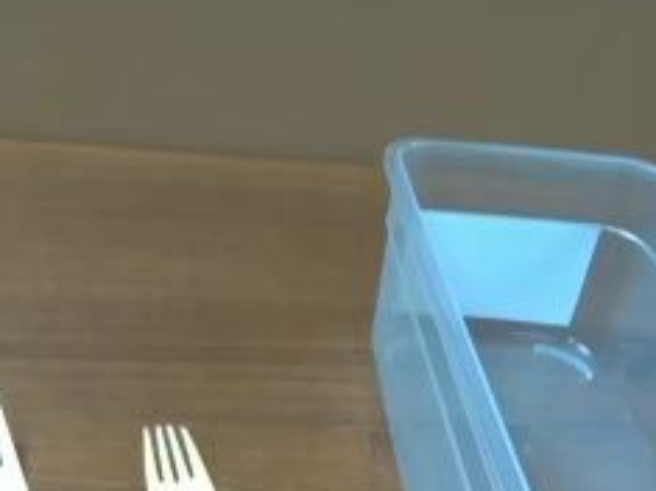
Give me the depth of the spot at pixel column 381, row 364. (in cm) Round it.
About 43 centimetres from the camera.
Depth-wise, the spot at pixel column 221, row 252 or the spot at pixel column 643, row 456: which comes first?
That's the spot at pixel column 643, row 456.
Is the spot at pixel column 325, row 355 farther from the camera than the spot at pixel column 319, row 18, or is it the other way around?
The spot at pixel column 319, row 18 lies farther out.
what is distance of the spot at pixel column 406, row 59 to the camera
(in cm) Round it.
The spot at pixel column 406, row 59 sits about 61 centimetres away.
